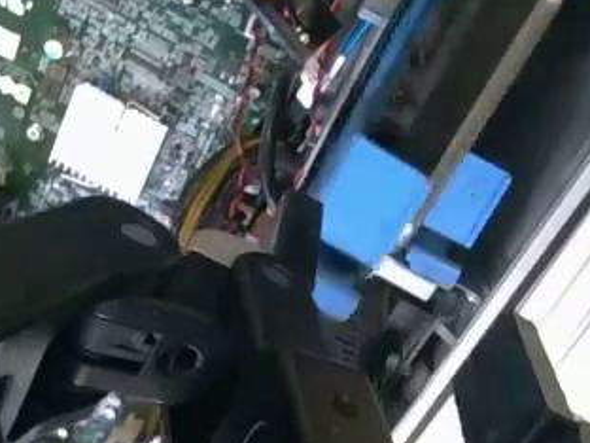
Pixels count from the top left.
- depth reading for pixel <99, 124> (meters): 0.37
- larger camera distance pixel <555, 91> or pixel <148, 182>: pixel <148, 182>
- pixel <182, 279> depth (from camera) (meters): 0.11
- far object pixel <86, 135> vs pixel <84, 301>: pixel <86, 135>
